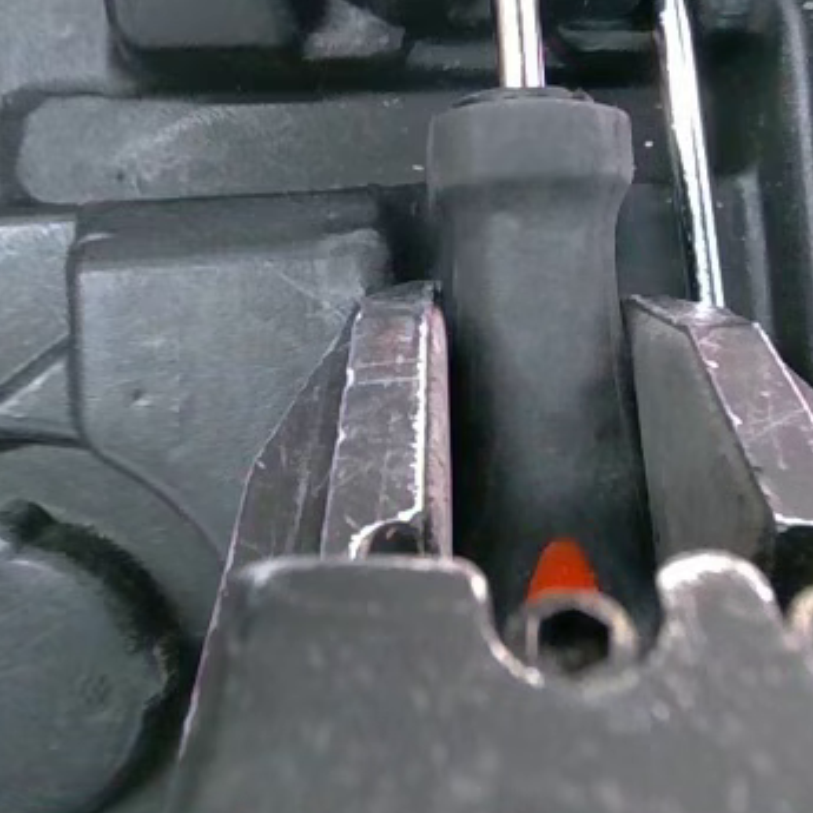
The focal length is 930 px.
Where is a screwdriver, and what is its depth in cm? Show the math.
Position in the image: (533, 239)
Edges: (429, 179), (633, 170)
Size in the image = sqrt((633 - 429)^2 + (179 - 170)^2) = 204 px
True size: about 2.0 cm
Depth = focal length * true size / size in the image = 930 * 2.0 / 204 = 9.1 cm
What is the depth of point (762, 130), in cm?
12.5
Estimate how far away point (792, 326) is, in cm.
12.2
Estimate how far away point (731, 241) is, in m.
0.126
